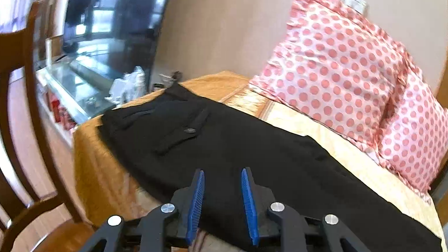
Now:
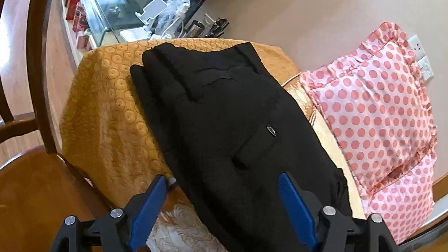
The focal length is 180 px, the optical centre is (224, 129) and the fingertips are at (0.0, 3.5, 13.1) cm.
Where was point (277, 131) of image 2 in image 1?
[197, 132]
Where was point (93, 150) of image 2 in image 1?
[103, 198]
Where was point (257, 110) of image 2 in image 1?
[177, 123]
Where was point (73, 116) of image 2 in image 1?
[81, 176]
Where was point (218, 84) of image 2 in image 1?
[141, 119]
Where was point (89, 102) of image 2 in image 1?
[85, 161]
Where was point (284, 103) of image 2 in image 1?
[208, 110]
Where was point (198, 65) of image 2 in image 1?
[127, 113]
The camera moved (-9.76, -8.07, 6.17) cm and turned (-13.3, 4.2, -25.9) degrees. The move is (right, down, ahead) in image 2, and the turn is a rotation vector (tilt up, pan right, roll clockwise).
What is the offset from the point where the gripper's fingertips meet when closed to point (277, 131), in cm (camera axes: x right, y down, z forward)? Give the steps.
Same point in image 1: (197, 132)
Lens distortion: small
Without the rotation = (197, 132) rotated by (13.3, -4.2, 25.9) degrees = (194, 75)
Parallax in x = 194 - 277 = -83 px
Pixels from centre = 194 - 224 = -30 px
Depth = (focal length * move right - pixels from centre * move ahead) / parallax = (180 * (-9.76) - (-30) * 6.17) / (-83) = (-1756.8 - (-185.1)) / (-83) = -1571.7 / (-83) = 18.9 cm
Right of the camera ≈ 5.8 cm
Down from the camera ≈ 0.2 cm
Offset = (right, down, depth) - fingertips = (5.8, 0.2, 18.9) - (0.0, 3.5, 13.1) = (5.8, -3.3, 5.8) cm
Between the fingers? no
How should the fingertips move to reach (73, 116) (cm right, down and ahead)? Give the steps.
Same point in image 1: (81, 176)
Lens distortion: too large to triangulate
Depth ≈ 16.8 cm
Right of the camera ≈ -19.3 cm
Down from the camera ≈ -1.6 cm
Offset = (right, down, depth) - fingertips = (-19.3, -1.6, 16.8) - (0.0, 3.5, 13.1) = (-19.3, -5.1, 3.7) cm
Between the fingers? no
